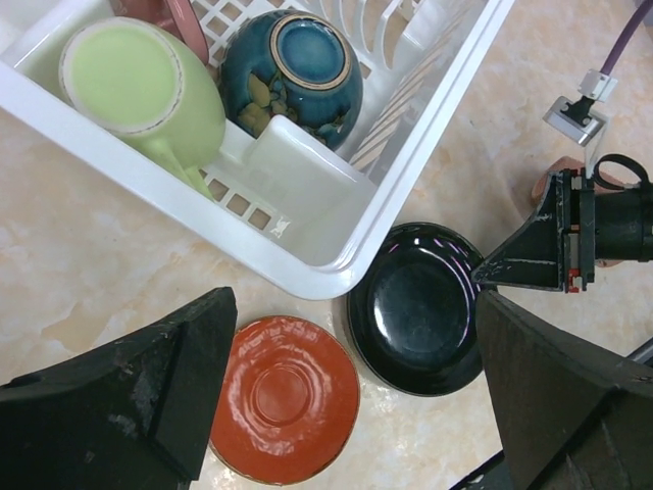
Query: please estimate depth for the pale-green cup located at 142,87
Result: I'd estimate 8.7 in.
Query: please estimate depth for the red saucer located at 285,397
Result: I'd estimate 13.2 in.
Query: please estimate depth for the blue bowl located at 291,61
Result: I'd estimate 12.4 in.
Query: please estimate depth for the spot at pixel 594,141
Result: I'd estimate 13.0 in.
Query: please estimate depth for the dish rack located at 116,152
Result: I'd estimate 7.9 in.
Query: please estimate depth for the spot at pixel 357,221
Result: I'd estimate 9.3 in.
